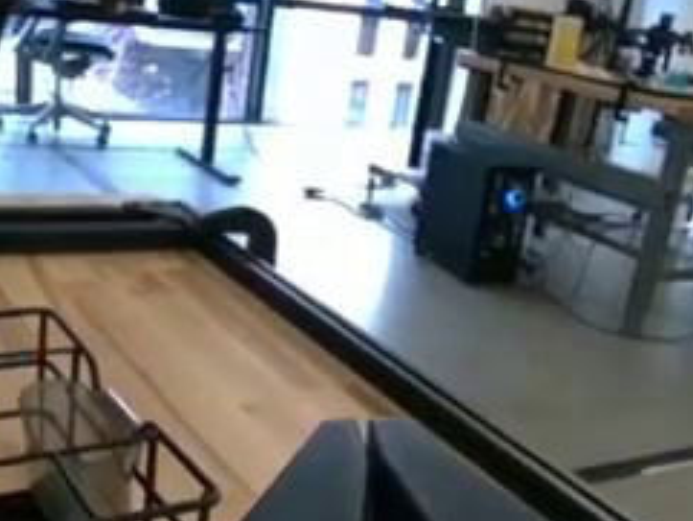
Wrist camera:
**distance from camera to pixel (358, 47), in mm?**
5214 mm

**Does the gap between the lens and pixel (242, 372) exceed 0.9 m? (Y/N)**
N

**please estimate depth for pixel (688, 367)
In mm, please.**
3107 mm

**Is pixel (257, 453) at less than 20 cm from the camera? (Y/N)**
N

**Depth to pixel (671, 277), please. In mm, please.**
3306 mm

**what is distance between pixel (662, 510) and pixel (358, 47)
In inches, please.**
140.5 in

